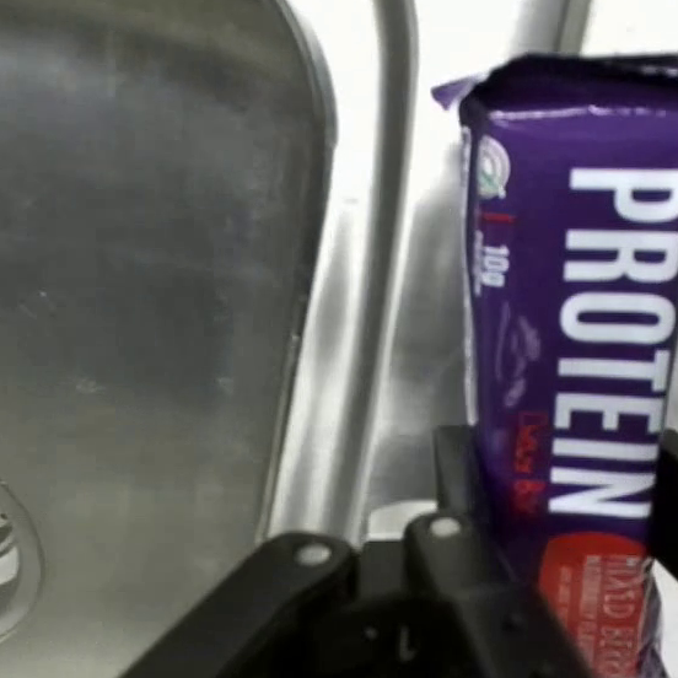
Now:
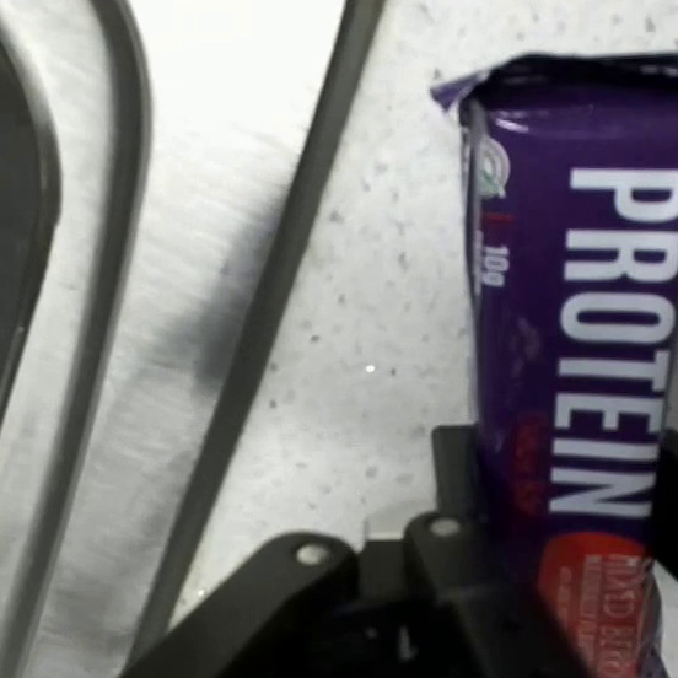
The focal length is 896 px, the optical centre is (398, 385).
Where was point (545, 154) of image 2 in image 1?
moved
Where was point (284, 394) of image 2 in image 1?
hidden
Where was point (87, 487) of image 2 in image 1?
[390, 383]
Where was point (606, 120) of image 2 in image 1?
moved
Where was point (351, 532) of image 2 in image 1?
hidden
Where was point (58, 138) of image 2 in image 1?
[332, 71]
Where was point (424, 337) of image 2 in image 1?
out of view
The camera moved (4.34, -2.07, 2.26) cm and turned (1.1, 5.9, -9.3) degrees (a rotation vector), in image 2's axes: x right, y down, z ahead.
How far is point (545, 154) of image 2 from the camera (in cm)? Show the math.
Match in image 1: it moved, so can't triangulate
Depth by eye ~ 11.8 cm
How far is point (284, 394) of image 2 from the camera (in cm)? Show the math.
Match in image 1: hidden, so can't triangulate
Depth by eye ~ 19.0 cm
